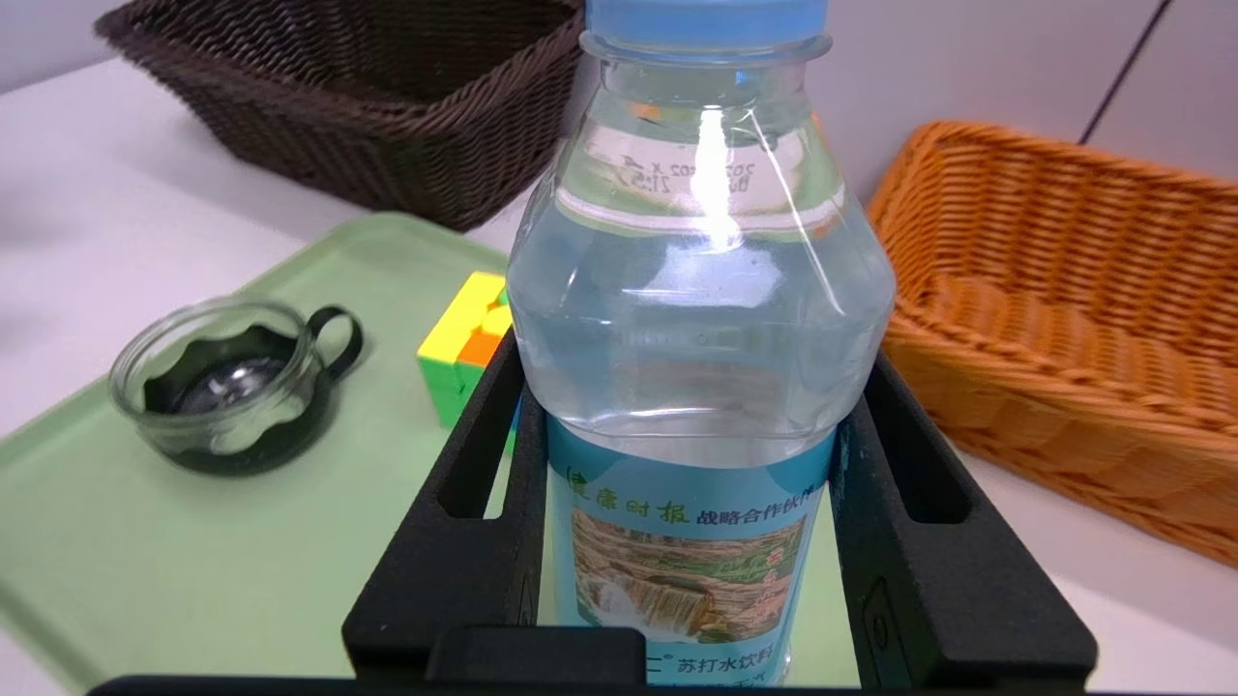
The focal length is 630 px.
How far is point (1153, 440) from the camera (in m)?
0.209
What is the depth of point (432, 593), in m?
0.066
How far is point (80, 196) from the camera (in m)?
0.443
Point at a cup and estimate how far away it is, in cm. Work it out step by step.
Pixel: (221, 383)
Endpoints: (224, 475), (243, 296)
Span in pixels = √((243 − 224)² + (475 − 296)²) = 180 px
Actual span ≈ 8.3 cm
Distance from the camera = focal length × actual span / span in pixels = 630 × 8.3 / 180 = 29.1 cm
